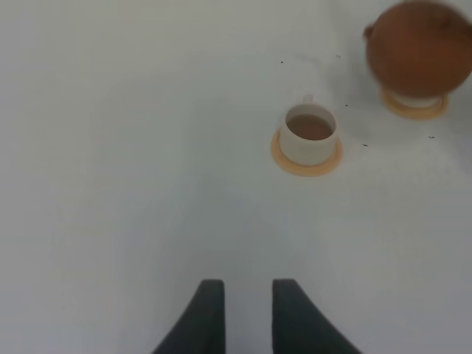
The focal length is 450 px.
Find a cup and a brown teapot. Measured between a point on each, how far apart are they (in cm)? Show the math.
Cup: pixel (302, 151), depth ≈ 37.7 cm
Brown teapot: pixel (422, 53), depth ≈ 35.9 cm
Gap in the image plane ≈ 12.0 cm
Depth gap = 37.7 − 35.9 = 1.8 cm
Straight-line distance = √(gap in the image plane² + depth gap²) = √(12.0² + 1.8²) = 12.1 cm
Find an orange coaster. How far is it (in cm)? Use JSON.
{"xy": [308, 171], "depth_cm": 39.1}
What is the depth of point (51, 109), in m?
0.438
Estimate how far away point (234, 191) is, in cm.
38.1
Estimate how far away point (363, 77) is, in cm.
45.8
